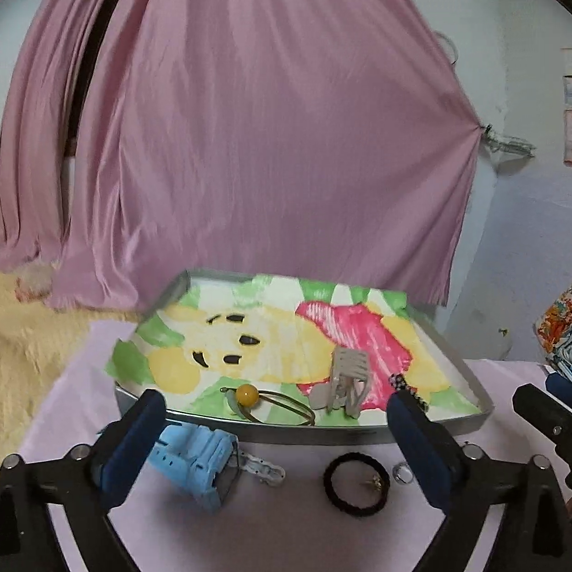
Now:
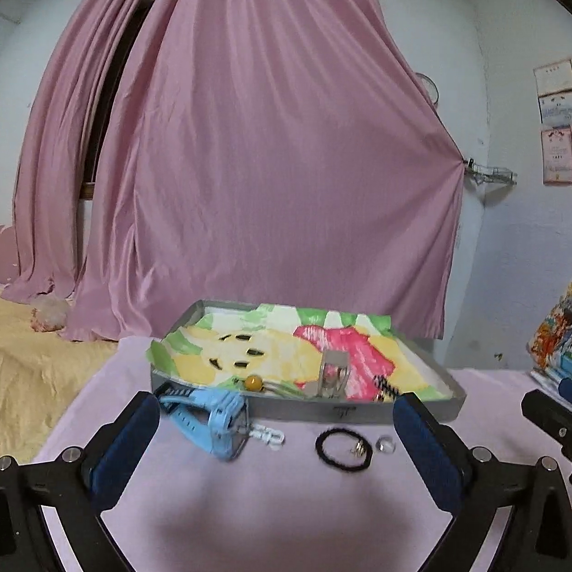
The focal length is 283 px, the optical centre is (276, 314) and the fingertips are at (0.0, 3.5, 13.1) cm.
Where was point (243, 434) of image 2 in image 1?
[234, 468]
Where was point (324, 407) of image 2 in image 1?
[334, 432]
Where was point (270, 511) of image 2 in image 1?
out of view
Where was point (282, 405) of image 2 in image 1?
[282, 432]
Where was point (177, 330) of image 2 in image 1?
[155, 314]
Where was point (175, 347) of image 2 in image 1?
[151, 339]
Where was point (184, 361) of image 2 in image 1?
[161, 357]
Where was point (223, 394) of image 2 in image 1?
[205, 438]
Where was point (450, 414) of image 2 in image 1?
[471, 427]
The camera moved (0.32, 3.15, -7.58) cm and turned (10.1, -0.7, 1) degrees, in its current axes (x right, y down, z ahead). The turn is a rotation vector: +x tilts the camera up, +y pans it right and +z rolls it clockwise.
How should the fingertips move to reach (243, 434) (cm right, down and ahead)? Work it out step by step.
In image 1: (234, 468)
Lens distortion: too large to triangulate
Depth ≈ 21.1 cm
Right of the camera ≈ -2.7 cm
Down from the camera ≈ 9.6 cm
Offset = (right, down, depth) − fingertips = (-2.7, 9.6, 21.1) − (0.0, 3.5, 13.1) = (-2.7, 6.1, 8.0) cm
Between the fingers? no
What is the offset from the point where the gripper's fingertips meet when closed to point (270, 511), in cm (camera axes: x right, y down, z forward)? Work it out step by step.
In image 1: out of view, so can't triangulate
Depth ≈ 15.9 cm
Right of the camera ≈ -0.4 cm
Down from the camera ≈ 13.5 cm
Offset = (right, down, depth) − fingertips = (-0.4, 13.5, 15.9) − (0.0, 3.5, 13.1) = (-0.4, 10.0, 2.8) cm
Between the fingers? no
